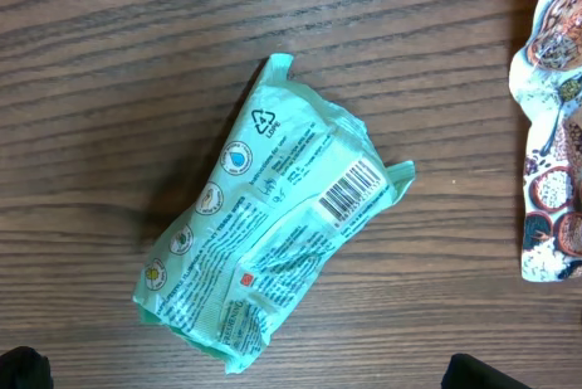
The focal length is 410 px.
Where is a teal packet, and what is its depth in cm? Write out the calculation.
Pixel: (301, 181)
Opposite edges: (200, 348), (346, 111)
Apparent size = sqrt((346 - 200)^2 + (348 - 111)^2) = 278 px
Real size: about 11.8 cm
Distance from the camera = focal length * real size / apparent size = 410 * 11.8 / 278 = 17.4 cm
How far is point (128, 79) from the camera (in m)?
0.17
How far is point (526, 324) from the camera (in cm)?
22.3
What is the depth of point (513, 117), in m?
0.18
